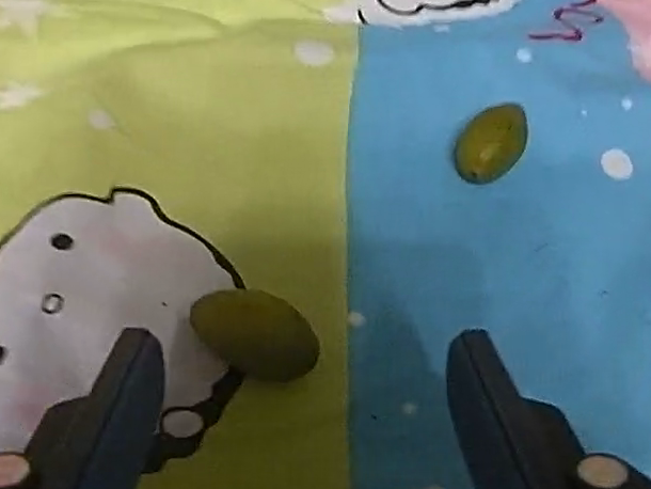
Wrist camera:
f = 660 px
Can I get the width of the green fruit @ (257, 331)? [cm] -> Best guess: 1.9 cm.
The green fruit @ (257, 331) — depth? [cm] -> Around 13.9 cm.
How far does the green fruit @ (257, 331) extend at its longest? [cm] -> 3.0 cm end to end.
